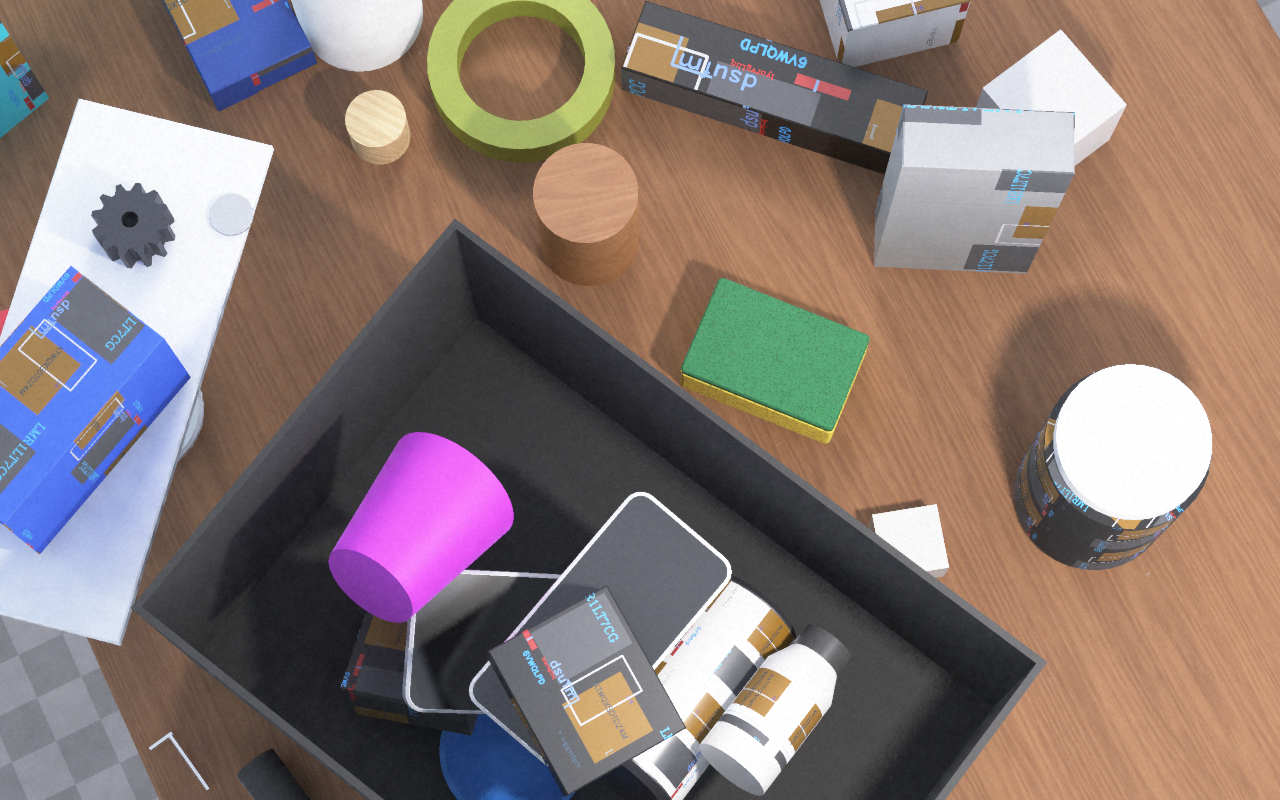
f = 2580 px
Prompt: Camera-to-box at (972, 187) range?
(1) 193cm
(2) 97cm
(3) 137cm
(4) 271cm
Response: (3)

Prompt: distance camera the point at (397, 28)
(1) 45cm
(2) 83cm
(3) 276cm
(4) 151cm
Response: (4)

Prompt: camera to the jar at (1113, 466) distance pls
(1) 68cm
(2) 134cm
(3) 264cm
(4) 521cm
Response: (2)

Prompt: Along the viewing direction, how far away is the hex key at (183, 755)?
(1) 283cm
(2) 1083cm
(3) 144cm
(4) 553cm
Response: (3)

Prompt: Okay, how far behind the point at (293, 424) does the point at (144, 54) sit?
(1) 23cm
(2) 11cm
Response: (1)

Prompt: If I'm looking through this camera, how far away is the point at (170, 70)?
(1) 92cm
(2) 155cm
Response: (2)

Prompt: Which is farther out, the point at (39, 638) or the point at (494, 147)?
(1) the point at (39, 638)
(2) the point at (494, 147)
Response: (1)

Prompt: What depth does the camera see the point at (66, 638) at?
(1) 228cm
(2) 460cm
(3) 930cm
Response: (1)

